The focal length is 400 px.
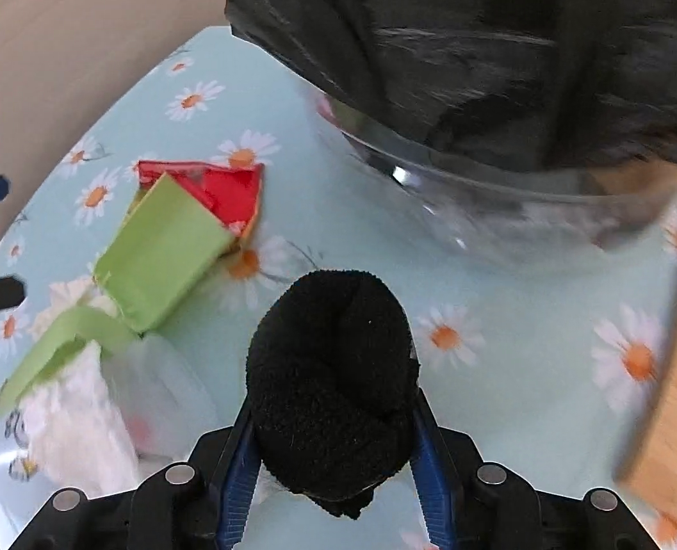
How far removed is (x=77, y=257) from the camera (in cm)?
29.2

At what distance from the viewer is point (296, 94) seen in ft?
1.060

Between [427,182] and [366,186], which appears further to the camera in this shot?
[366,186]

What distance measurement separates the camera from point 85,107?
40.5 cm

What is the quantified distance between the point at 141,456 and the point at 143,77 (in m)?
0.508

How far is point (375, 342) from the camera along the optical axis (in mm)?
109

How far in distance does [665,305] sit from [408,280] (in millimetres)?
165

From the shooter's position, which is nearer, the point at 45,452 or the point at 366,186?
the point at 45,452

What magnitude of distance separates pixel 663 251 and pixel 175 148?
1.296 feet

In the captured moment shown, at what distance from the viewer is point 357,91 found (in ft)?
0.389

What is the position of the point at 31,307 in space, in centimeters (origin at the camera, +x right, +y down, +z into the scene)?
(-28.2, 2.4, 28.2)

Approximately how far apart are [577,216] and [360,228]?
13.5 cm

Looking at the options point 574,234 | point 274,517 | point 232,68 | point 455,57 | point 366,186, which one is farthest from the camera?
point 232,68

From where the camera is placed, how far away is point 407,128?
12.1cm

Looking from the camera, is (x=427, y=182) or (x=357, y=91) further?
(x=427, y=182)

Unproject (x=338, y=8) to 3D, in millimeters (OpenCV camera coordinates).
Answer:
(0, -75, 92)

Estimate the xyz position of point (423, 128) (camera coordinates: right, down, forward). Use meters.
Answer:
(0.027, -0.046, 0.116)

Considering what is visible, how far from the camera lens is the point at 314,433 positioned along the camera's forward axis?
9.3 cm

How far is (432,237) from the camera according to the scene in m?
0.230

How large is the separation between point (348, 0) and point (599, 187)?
104mm

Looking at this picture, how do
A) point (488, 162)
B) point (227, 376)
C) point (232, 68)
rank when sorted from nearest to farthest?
1. point (488, 162)
2. point (227, 376)
3. point (232, 68)

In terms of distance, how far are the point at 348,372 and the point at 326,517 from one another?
0.115 meters

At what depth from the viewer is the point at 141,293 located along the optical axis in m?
0.225
